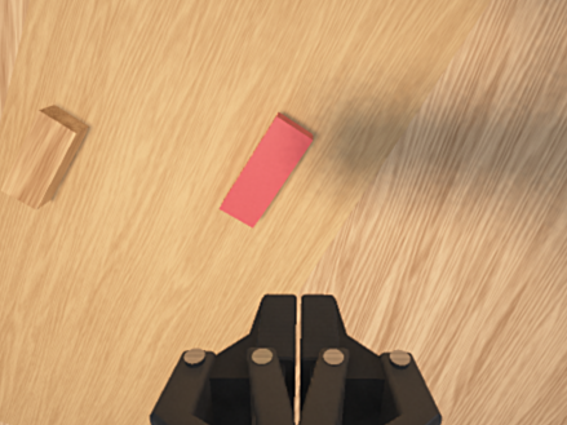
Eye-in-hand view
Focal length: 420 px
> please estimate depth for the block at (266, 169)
30.8 cm or so.
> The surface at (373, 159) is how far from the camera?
31.8 cm.
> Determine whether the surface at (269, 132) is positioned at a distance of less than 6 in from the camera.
nope
